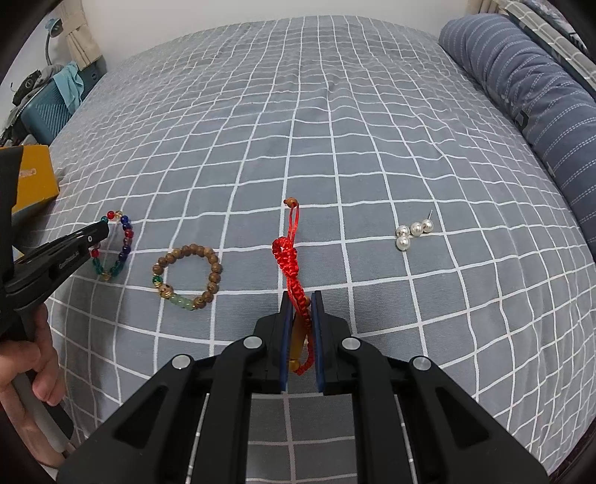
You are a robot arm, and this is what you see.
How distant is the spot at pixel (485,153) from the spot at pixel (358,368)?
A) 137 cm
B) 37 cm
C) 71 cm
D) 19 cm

B

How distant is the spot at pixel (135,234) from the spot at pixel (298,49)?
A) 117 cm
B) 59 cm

B

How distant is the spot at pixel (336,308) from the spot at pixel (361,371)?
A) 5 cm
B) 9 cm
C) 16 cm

B

